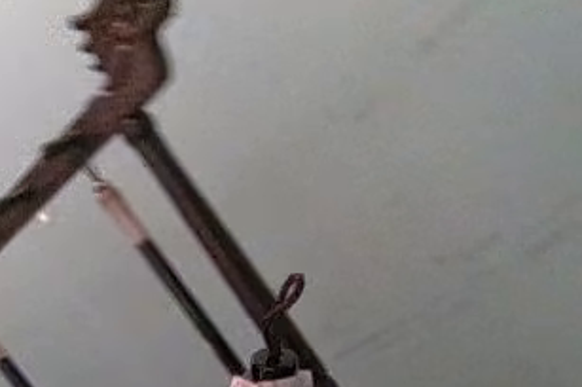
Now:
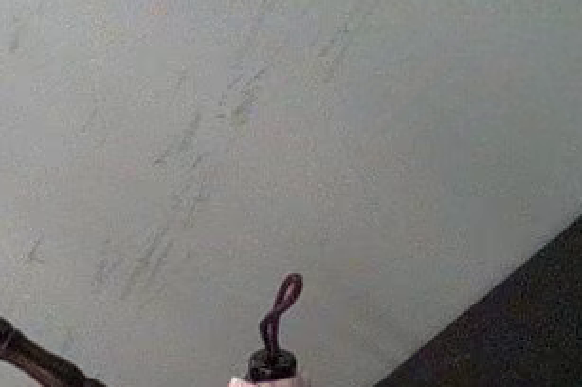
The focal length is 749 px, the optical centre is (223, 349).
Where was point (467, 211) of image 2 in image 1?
out of view
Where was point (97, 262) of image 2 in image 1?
[331, 320]
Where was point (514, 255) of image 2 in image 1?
out of view
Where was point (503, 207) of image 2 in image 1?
out of view
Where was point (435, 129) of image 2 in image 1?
out of view
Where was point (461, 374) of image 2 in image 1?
out of view
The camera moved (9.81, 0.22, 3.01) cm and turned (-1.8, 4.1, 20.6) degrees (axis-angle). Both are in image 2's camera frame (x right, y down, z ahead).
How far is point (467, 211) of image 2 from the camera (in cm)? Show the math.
In image 1: out of view, so can't triangulate
Depth by eye ~ 38.0 cm
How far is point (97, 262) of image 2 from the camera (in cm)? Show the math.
In image 1: (331, 320)
Lens distortion: small
Without the rotation = (331, 320) rotated by (1.8, -4.1, -20.6) degrees = (257, 271)
Parallax in x = 257 - 97 = 160 px
Pixels from centre = 257 - 223 = 34 px
Depth = (focal length * move right - pixels from centre * move ahead) / parallax = (749 * 9.81 - 34 * 3.01) / 160 = (7347.69 - 102.34) / 160 = 7245.35 / 160 = 45.3 cm
